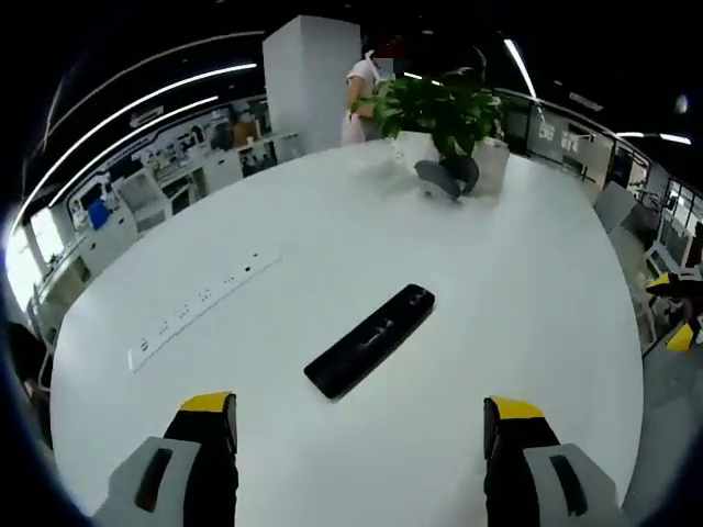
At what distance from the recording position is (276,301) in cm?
26.3

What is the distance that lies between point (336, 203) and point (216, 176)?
216.5cm

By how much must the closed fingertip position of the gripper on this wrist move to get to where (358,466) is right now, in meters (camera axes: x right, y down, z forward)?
(-0.001, 0.087, 0.009)

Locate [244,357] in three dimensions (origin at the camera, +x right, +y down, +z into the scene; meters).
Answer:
(-0.122, 0.077, 0.207)

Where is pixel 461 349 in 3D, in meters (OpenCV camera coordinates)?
(0.094, 0.064, 0.203)

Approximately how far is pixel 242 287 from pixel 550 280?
17.32 inches

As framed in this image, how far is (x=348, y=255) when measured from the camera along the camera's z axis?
318 mm

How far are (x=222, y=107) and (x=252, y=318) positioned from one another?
655.1cm

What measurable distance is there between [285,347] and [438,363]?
0.487ft

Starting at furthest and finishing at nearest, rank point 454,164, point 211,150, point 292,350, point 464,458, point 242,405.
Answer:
point 211,150
point 454,164
point 292,350
point 242,405
point 464,458

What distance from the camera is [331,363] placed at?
190mm

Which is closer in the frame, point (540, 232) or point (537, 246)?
point (537, 246)

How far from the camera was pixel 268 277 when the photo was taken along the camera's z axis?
0.29m

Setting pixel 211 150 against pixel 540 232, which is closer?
pixel 540 232

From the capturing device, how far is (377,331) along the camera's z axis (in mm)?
213

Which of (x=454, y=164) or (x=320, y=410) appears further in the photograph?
(x=454, y=164)

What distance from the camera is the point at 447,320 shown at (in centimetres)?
23.0

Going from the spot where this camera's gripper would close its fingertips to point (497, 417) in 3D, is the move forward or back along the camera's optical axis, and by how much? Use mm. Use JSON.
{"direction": "back", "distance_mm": 52}

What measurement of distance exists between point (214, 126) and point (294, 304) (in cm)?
316.0

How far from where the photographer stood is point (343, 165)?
2.261 feet

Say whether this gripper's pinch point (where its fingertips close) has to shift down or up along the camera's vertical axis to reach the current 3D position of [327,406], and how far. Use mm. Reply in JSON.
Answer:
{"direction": "down", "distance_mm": 53}

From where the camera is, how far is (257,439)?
0.481 ft

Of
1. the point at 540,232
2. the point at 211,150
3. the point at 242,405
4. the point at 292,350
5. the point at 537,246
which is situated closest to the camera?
the point at 242,405

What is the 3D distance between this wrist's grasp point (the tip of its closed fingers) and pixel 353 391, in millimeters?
71

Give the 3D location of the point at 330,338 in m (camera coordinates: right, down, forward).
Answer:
(-0.033, 0.055, 0.222)

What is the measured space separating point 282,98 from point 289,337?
3.34 m

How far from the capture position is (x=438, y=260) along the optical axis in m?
0.30
